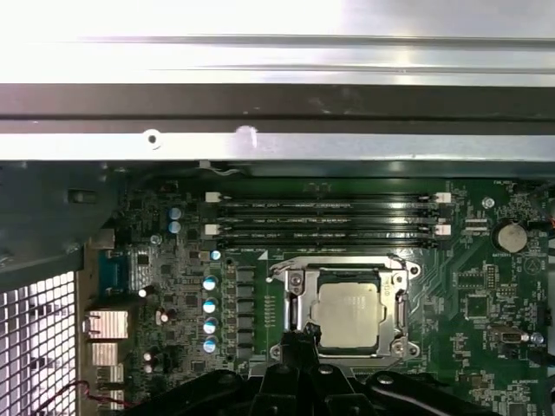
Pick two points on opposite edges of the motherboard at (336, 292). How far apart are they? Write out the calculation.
True size ≈ 30.7 cm
Edges: (102, 286), (546, 298)
Size in the image = √((546 - 102)² + (298 - 286)²) = 444 px
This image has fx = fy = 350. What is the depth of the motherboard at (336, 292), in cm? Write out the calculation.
Distance = focal length · true size / size in the image = 350 · 30.7 / 444 = 24.2 cm
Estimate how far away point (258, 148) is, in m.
0.085
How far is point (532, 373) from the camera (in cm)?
24.0
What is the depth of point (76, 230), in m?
0.159
